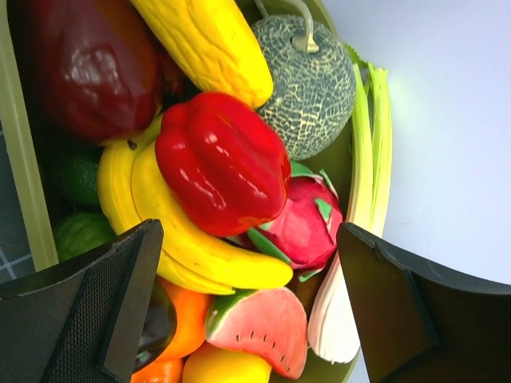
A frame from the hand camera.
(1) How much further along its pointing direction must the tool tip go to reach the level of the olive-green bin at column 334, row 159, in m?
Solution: roughly 0.139 meters
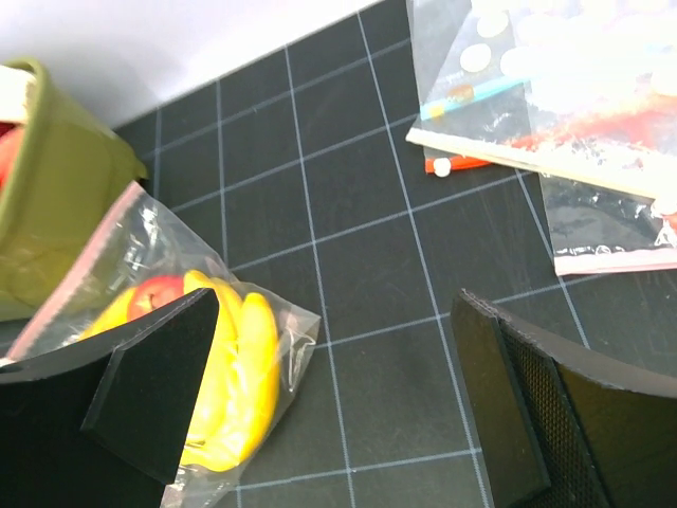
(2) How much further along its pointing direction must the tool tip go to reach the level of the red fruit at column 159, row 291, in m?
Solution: roughly 0.142 meters
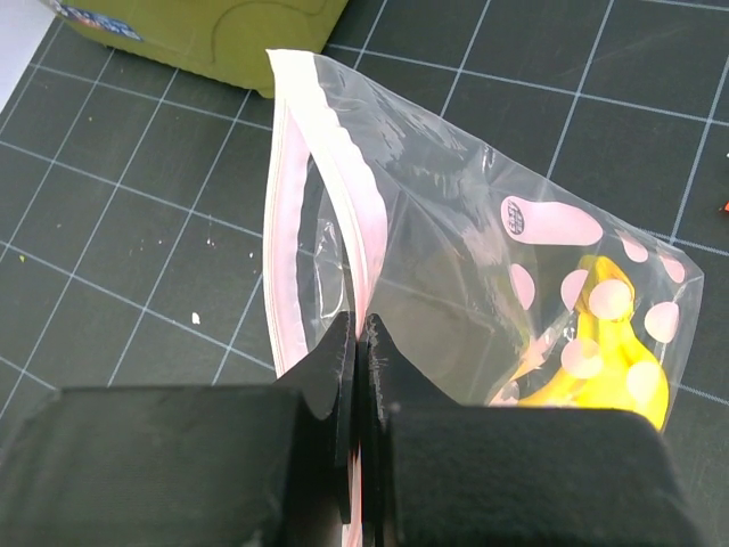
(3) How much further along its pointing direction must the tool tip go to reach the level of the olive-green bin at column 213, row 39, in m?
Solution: roughly 0.298 meters
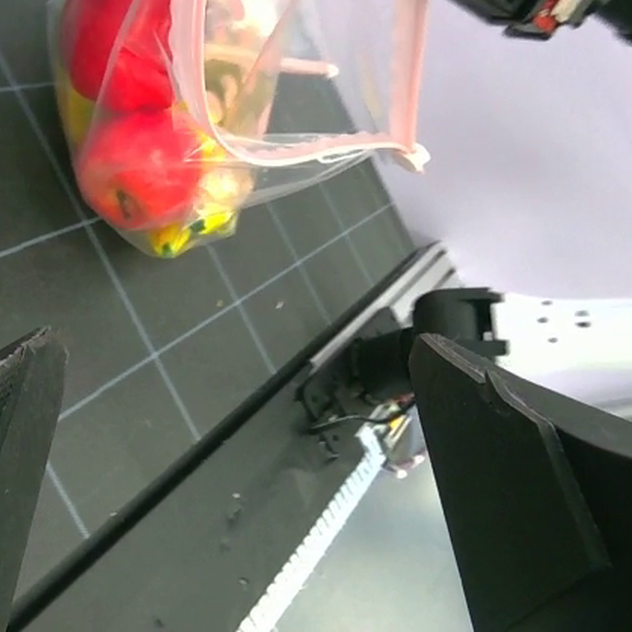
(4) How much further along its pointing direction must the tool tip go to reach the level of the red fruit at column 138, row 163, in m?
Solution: roughly 0.185 meters
